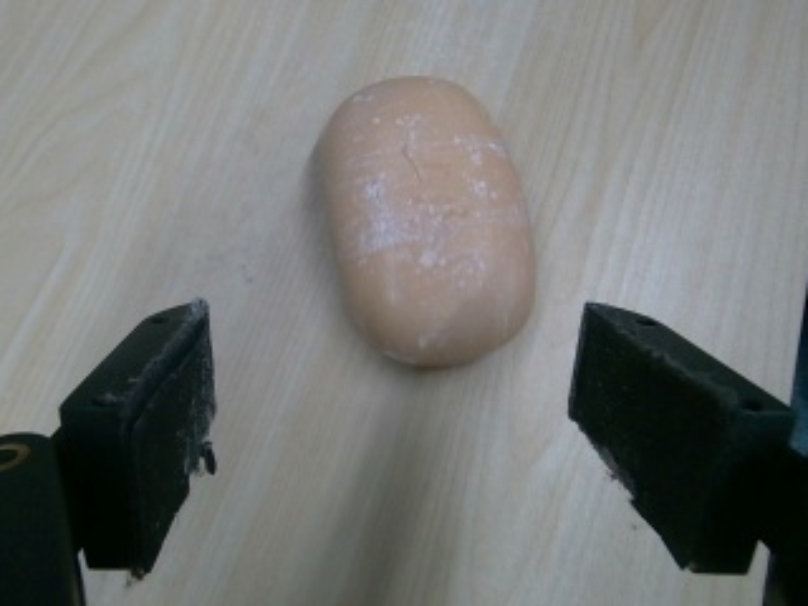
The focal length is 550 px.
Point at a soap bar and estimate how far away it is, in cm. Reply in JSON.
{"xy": [425, 215], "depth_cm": 15.0}
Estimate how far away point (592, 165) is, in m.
0.183
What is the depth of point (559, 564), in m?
0.150
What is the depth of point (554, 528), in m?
0.152
